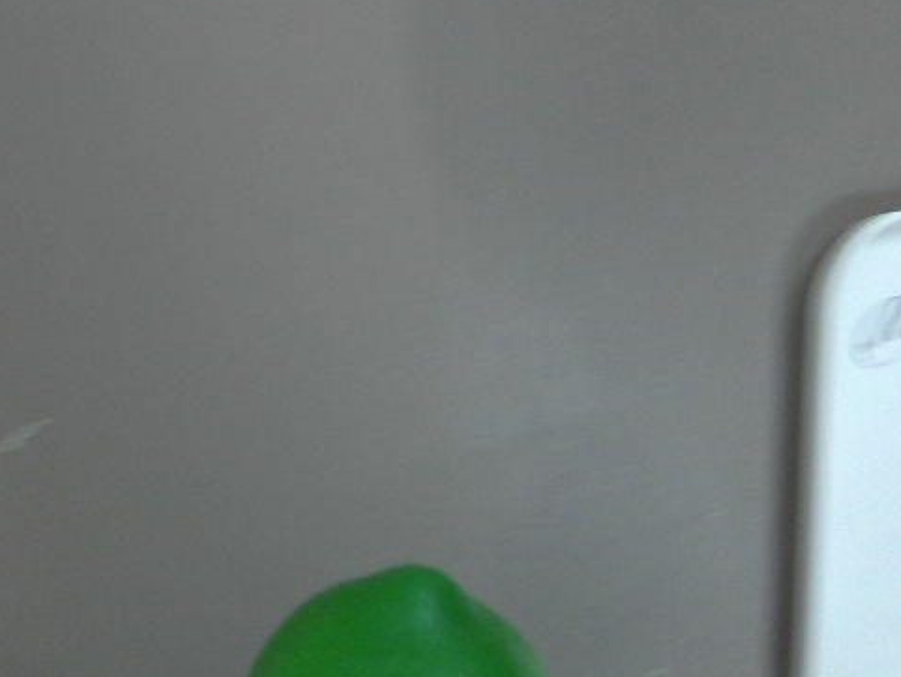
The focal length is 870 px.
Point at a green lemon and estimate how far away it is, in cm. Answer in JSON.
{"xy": [392, 649], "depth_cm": 12.2}
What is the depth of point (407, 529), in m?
0.305
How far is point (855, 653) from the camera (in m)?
0.370
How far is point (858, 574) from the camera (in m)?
0.364
